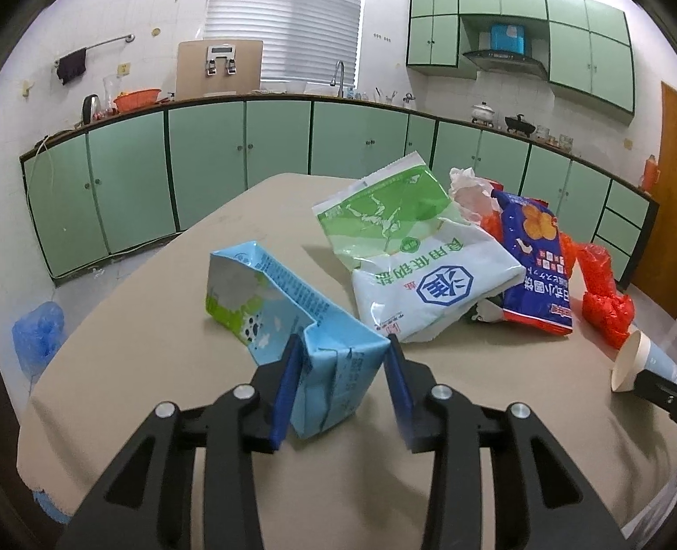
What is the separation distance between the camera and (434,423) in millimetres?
65

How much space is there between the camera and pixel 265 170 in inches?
59.14

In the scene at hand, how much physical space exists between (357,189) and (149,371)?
0.767 ft

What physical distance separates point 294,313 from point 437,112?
11.053 feet

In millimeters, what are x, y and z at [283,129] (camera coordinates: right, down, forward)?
(-334, -867, 1418)

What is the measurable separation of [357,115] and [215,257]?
6.063ft

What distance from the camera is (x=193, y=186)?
1271 mm

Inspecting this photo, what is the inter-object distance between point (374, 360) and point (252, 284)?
0.268 feet

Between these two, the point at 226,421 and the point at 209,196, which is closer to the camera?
the point at 226,421

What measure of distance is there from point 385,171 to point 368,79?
258.5cm

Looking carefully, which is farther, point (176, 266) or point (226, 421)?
point (176, 266)

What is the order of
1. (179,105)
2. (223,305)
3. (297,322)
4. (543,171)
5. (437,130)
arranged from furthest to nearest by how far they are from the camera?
(437,130), (543,171), (179,105), (223,305), (297,322)

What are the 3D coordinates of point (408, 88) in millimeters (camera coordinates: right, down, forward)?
(765, -2077, 2412)

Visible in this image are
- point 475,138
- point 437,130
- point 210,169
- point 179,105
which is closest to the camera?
point 179,105

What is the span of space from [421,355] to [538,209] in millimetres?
182

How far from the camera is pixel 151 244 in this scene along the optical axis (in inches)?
49.30

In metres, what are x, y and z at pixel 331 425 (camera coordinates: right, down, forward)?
(-0.004, 0.071, 0.113)

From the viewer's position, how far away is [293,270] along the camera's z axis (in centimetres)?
23.8

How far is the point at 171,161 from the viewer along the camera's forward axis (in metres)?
1.121

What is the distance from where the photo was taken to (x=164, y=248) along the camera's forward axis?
0.867 ft

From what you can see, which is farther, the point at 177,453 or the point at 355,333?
the point at 355,333

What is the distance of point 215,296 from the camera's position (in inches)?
6.71

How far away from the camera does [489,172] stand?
193.5cm
